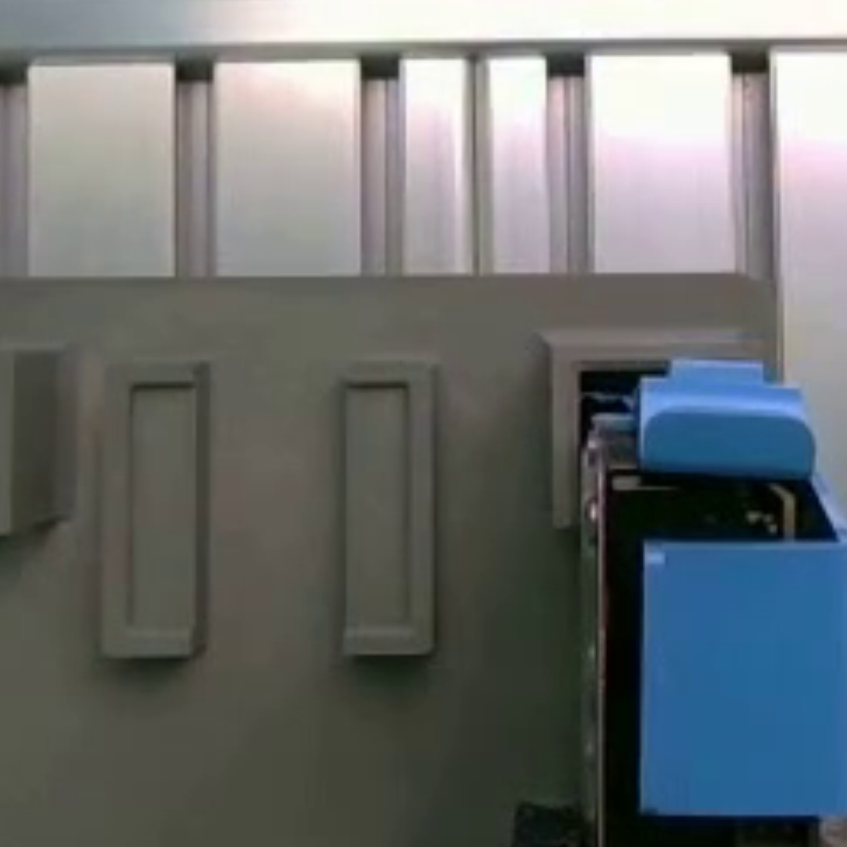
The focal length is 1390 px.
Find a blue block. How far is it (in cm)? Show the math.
Location: (743, 617)
Endpoints: (749, 544), (749, 817)
Size in pixels = 817 − 544 = 273 px
Real size ≈ 2.3 cm
Depth = focal length × real size ÷ size in pixels = 1390 × 2.3 ÷ 273 = 11.7 cm
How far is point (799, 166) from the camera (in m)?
0.299
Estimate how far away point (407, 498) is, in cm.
27.7
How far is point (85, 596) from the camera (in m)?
0.281
